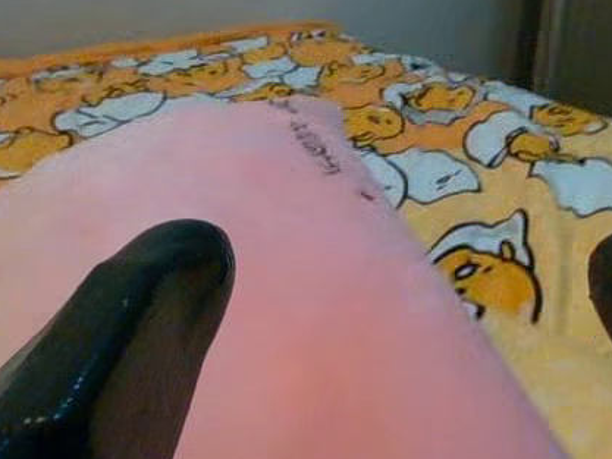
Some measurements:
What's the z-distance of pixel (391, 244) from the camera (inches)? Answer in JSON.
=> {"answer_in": 10.8}
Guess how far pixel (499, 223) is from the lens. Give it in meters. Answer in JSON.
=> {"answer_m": 0.540}
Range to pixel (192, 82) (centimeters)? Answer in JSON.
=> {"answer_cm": 102.6}
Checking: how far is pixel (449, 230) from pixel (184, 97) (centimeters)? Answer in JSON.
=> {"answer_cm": 57.3}
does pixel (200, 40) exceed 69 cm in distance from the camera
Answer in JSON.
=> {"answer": true}
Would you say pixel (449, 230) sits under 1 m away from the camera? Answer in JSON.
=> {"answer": true}
